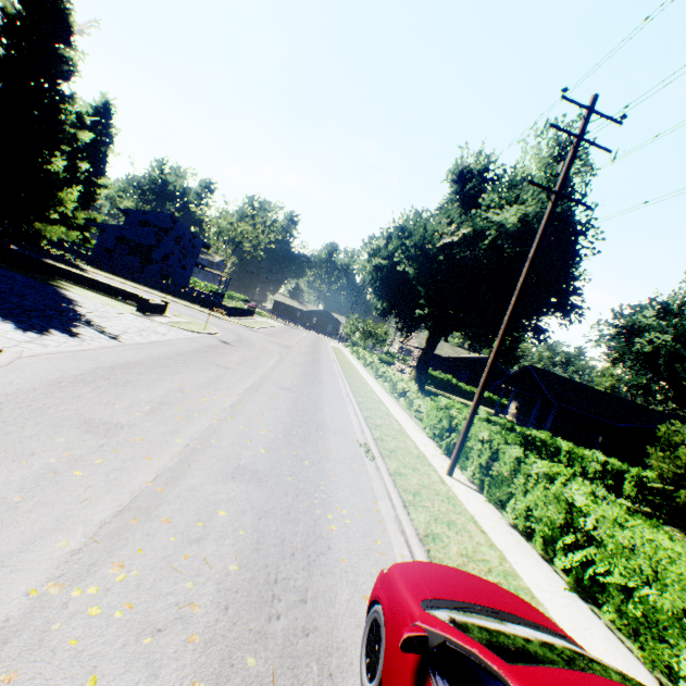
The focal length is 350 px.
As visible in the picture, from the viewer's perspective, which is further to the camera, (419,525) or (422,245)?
(422,245)

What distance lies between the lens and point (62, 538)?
3723mm

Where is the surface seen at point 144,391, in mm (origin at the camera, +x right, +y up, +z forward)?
(-4868, -1200, 8511)

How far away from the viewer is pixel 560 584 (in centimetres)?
649

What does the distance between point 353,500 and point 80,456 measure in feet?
15.6

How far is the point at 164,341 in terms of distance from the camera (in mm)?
14763

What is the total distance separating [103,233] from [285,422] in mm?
41111

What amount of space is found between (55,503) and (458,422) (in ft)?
38.1

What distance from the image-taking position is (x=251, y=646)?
3.33 metres

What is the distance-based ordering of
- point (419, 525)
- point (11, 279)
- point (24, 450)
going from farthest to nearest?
point (11, 279) → point (419, 525) → point (24, 450)

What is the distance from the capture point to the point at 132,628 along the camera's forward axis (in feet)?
10.1

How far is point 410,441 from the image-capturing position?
12.9 metres

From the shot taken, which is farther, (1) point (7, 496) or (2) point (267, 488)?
(2) point (267, 488)

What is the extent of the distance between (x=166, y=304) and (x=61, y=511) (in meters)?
20.0

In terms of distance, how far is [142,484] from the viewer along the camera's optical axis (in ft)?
16.7

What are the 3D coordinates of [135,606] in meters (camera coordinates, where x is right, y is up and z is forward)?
(-1.97, -2.49, 3.30)

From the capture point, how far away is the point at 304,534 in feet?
17.5

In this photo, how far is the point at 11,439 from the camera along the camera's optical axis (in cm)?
500

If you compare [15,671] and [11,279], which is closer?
[15,671]

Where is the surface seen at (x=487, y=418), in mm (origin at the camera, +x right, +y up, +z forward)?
(6472, -3361, 15575)

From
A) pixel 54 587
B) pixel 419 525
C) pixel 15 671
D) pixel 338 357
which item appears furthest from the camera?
pixel 338 357

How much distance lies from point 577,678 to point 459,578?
1.68 m

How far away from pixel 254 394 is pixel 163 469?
6.32m
